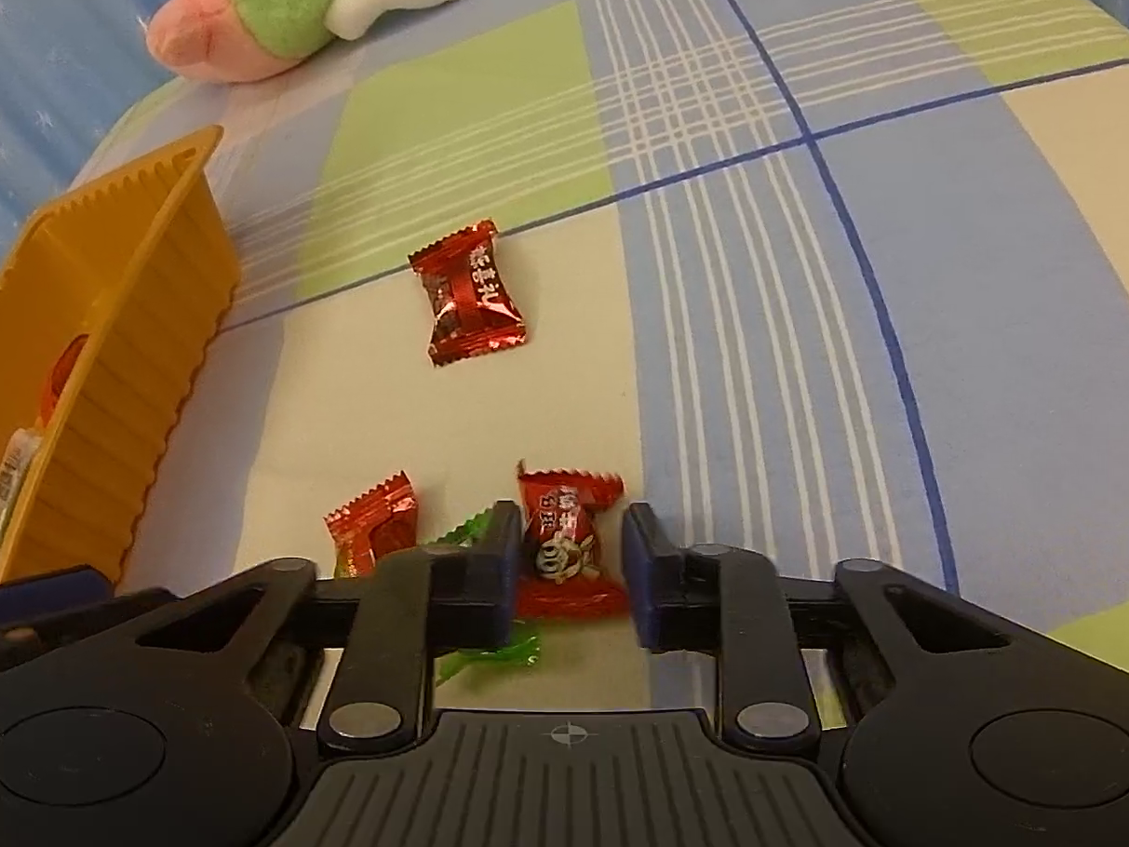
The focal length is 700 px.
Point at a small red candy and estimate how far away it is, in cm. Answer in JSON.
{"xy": [561, 580], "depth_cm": 15.8}
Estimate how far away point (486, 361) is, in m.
0.23
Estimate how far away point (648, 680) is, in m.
0.15
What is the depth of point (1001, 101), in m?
0.20
